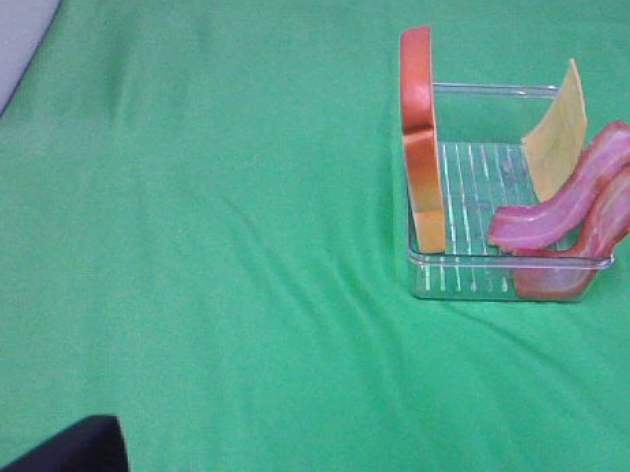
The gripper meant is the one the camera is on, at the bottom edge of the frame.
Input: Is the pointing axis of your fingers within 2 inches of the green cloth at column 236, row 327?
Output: nope
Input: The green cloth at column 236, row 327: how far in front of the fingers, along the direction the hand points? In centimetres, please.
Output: I'd say 29.9 centimetres.
